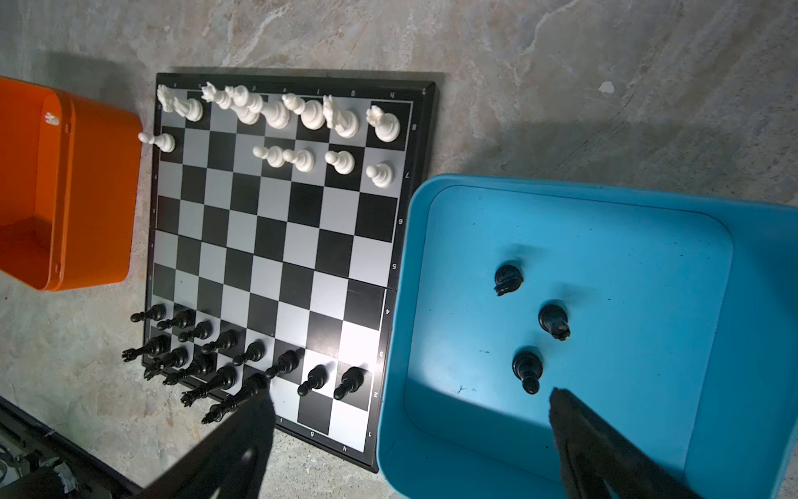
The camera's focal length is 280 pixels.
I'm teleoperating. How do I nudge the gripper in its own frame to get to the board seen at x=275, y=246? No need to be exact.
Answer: 11 cm left; 2 cm down; 15 cm forward
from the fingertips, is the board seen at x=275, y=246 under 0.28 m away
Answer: yes
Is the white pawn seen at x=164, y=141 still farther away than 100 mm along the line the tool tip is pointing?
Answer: yes
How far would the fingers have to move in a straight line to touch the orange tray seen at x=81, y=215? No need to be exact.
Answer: 38 cm
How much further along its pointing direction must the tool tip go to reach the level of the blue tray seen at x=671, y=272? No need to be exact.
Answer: 8 cm
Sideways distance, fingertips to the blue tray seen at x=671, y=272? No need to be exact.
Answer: 16 cm right
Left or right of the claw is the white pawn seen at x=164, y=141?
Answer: left
